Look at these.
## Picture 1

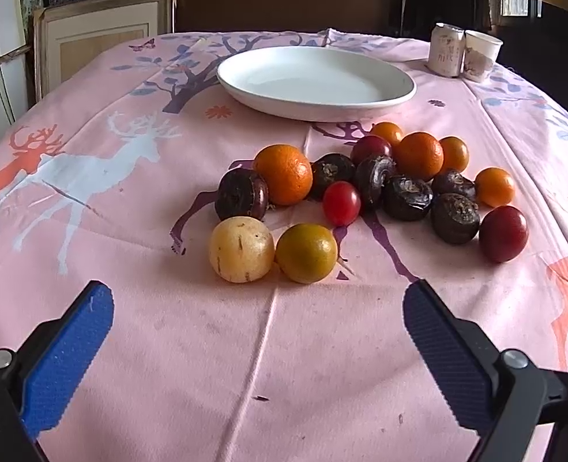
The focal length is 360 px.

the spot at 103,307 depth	10.2 cm
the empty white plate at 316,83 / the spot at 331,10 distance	91.0 cm
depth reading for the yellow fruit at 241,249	20.3 cm
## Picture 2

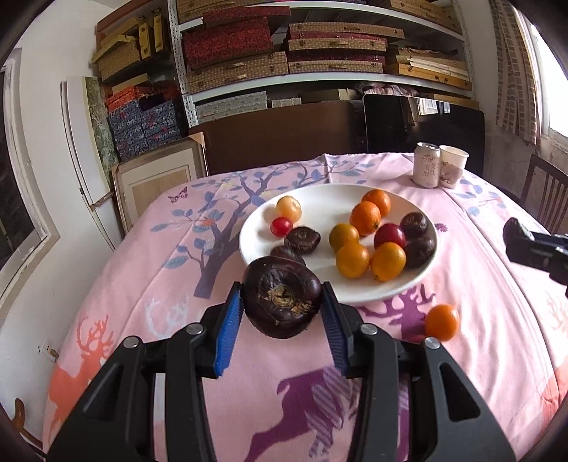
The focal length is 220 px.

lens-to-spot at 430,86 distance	86.0 cm
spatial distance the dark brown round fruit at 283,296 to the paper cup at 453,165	46.7 cm
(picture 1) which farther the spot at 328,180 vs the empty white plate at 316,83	The empty white plate at 316,83
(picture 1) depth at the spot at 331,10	112.8 cm
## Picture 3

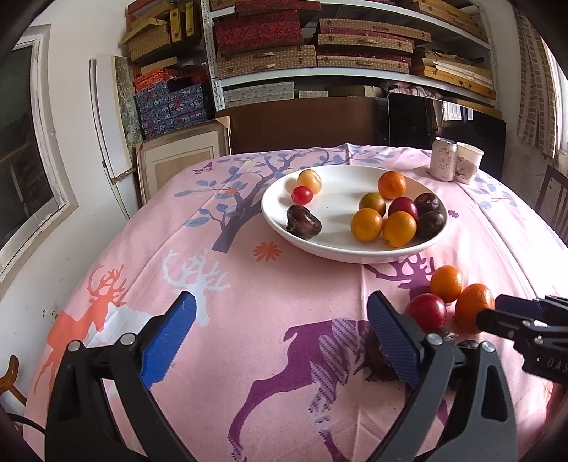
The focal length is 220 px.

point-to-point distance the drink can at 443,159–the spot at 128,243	61.9 cm
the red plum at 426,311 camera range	13.1 cm
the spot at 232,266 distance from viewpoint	23.9 cm
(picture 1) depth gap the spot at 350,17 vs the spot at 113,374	97.8 cm
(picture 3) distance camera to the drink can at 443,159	35.2 cm
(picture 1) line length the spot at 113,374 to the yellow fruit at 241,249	10.2 cm
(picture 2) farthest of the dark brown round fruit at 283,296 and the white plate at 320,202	The white plate
